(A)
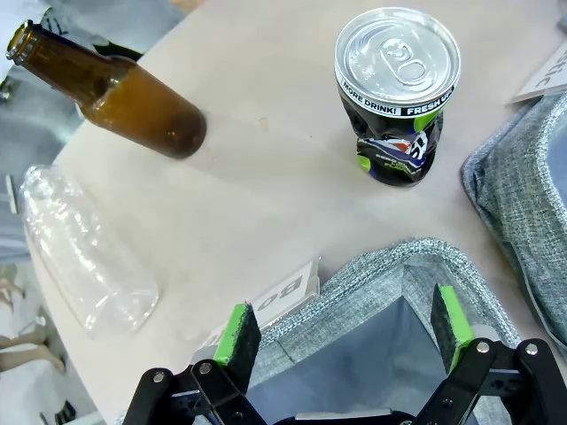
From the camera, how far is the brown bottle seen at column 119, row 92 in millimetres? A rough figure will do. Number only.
196
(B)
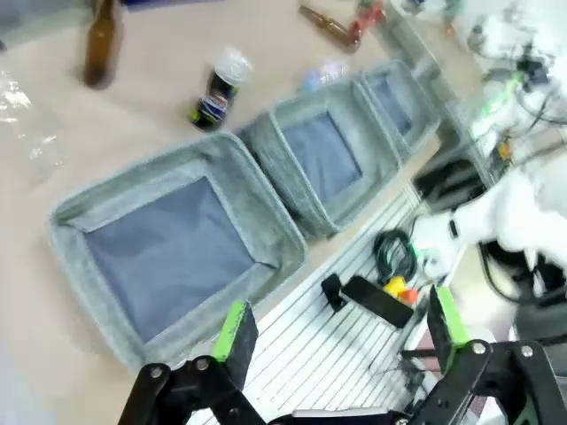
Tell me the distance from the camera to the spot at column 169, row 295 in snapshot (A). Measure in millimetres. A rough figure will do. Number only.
284
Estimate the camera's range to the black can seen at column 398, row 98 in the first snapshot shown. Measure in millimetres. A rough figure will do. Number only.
117
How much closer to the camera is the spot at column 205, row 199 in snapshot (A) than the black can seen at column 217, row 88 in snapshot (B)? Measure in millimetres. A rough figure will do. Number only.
132
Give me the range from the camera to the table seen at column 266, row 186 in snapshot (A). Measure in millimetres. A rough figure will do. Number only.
266
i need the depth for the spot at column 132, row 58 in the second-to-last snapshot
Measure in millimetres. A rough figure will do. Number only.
982
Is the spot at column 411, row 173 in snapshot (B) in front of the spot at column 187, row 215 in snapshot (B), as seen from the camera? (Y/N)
N
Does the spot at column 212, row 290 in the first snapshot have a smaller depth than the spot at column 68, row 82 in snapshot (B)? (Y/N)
Y
